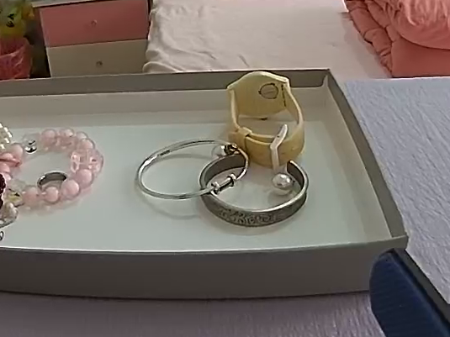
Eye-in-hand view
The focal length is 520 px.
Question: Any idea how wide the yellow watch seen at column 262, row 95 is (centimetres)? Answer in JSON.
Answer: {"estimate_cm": 5.6}

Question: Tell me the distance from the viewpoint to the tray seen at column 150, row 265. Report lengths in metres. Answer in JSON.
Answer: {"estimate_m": 0.229}

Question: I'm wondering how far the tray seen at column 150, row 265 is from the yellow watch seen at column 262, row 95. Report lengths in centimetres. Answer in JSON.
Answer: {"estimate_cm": 18.9}

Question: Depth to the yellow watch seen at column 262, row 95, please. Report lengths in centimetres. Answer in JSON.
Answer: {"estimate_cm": 38.0}

